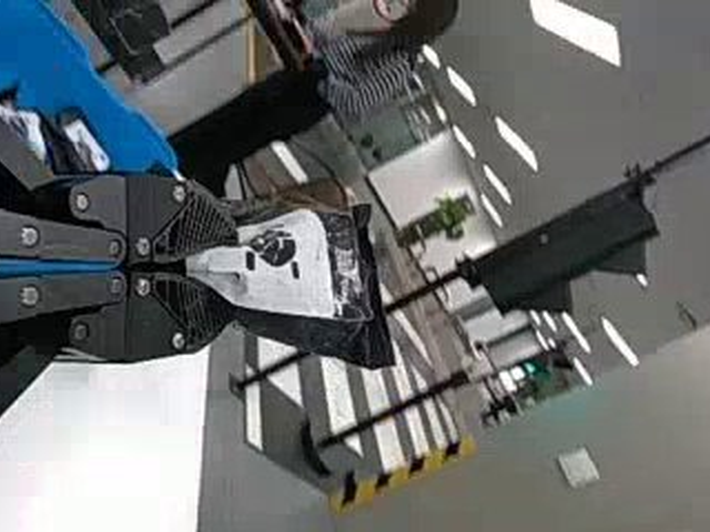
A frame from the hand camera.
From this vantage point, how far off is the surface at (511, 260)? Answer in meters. Roughly 1.950 meters.
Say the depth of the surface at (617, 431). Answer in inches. Roughly 77.6 inches.
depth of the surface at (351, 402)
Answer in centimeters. Roughly 348.2 centimeters.
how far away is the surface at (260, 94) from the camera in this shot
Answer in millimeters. Roughly 1894 millimeters.
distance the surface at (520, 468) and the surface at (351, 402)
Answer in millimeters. Roughly 1596 millimeters.
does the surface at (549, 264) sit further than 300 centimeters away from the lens No.
